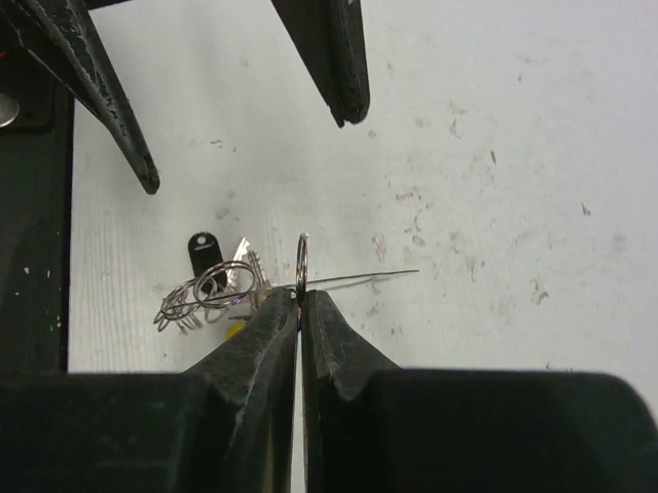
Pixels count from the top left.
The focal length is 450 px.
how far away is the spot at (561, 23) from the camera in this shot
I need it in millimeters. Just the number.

472

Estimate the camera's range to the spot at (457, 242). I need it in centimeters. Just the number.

36.4

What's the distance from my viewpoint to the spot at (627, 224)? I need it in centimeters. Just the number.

40.2

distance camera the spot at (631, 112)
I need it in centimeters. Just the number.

44.8

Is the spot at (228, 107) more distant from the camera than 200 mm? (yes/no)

yes

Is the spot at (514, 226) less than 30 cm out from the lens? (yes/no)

no

